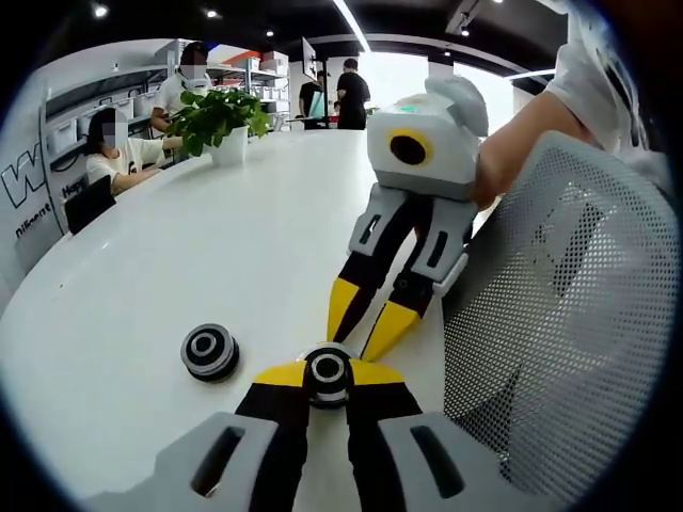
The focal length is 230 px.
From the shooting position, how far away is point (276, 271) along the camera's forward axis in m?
0.221

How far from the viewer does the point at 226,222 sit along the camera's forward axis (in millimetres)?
312

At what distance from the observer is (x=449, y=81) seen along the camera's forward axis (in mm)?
96

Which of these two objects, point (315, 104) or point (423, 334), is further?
point (315, 104)

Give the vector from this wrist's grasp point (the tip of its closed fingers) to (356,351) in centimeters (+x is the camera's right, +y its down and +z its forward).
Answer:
(1.0, 0.7, 3.6)

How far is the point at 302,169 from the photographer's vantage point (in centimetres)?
53.7

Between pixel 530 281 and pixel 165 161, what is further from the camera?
pixel 165 161

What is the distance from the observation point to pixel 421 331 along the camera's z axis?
163 mm

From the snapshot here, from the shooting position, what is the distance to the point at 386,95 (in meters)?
4.052

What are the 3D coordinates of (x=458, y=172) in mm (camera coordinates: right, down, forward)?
(74, -54, 117)

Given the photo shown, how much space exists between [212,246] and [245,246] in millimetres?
49

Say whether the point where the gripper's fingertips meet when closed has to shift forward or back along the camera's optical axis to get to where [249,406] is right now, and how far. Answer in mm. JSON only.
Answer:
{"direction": "back", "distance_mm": 52}

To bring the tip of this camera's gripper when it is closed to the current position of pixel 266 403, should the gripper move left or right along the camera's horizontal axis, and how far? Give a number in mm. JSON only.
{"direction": "left", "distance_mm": 30}

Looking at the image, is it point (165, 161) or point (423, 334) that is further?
point (165, 161)

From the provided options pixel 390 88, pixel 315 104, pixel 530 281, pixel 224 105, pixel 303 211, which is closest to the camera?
pixel 530 281

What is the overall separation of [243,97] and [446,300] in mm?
790

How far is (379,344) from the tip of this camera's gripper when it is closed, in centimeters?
2.6

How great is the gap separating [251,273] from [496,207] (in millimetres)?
247

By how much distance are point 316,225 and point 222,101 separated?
593 millimetres

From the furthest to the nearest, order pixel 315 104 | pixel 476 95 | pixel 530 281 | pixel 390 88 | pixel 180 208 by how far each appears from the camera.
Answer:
pixel 390 88 > pixel 315 104 > pixel 180 208 > pixel 530 281 > pixel 476 95

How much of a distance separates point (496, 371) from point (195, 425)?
8.26 inches

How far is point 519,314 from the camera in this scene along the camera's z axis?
124 millimetres

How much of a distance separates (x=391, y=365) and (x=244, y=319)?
0.121 metres

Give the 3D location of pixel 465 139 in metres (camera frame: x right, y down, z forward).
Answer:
(0.077, -0.073, 0.106)

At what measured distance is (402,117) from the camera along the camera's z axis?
0.106 meters

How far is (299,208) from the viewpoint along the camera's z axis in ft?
1.116

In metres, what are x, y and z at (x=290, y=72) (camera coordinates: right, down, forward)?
(-1.137, -4.512, 3.940)
